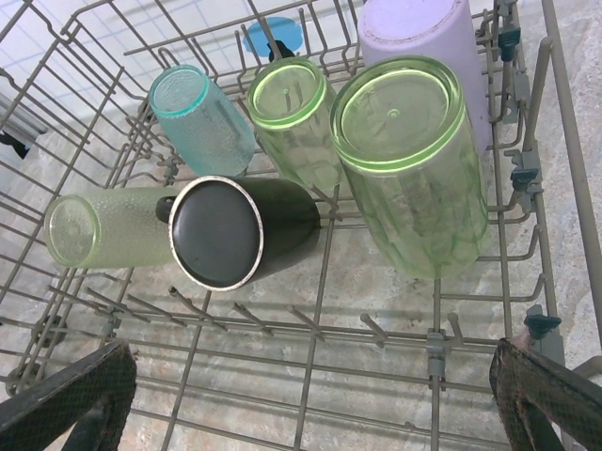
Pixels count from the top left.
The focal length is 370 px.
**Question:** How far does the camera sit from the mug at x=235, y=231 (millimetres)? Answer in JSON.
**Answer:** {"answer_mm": 244}

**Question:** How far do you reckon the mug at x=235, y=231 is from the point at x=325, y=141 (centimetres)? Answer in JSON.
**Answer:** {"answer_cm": 10.1}

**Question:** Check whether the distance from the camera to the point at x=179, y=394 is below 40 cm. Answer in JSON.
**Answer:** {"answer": true}

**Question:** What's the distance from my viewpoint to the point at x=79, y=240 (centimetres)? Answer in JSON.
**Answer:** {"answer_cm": 27.8}

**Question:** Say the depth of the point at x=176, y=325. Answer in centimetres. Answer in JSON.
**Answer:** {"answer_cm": 37.4}

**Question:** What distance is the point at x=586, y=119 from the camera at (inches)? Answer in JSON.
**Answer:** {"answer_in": 12.5}

